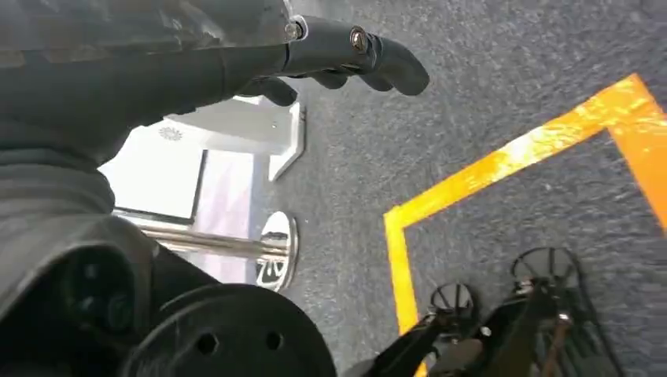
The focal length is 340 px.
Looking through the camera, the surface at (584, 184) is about 0.524 metres away.
